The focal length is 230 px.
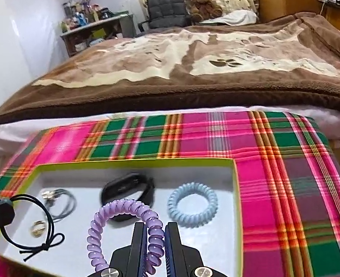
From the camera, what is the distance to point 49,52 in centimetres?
196.2

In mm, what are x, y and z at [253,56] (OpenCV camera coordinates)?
(369, -371, 907)

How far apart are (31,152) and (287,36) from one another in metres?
1.516

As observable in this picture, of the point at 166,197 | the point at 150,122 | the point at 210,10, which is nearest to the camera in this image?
the point at 166,197

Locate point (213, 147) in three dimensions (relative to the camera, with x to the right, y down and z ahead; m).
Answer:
(0.062, 0.012, 0.315)

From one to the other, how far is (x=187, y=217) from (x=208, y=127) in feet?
0.574

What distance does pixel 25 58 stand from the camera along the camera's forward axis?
5.366 ft

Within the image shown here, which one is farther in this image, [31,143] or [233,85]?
[233,85]

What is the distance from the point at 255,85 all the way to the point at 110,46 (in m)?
1.325

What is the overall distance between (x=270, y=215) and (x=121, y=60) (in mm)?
982

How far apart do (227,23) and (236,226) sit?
226.4 centimetres

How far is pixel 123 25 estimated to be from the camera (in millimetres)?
2188

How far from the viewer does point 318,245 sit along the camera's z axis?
16.5cm

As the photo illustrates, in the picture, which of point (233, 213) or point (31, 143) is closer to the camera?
point (233, 213)

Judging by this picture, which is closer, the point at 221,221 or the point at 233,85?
the point at 221,221

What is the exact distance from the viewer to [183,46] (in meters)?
1.151

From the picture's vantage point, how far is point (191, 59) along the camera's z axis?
962 millimetres

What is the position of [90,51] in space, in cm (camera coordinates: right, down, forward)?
(-49.7, -57.9, 133.0)

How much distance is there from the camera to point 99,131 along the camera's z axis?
40.1cm

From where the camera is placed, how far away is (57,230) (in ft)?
0.743

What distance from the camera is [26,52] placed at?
163.9 cm

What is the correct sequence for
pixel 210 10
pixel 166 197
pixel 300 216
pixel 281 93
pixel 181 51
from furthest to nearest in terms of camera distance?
pixel 210 10 → pixel 181 51 → pixel 281 93 → pixel 166 197 → pixel 300 216

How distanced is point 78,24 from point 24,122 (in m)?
2.096
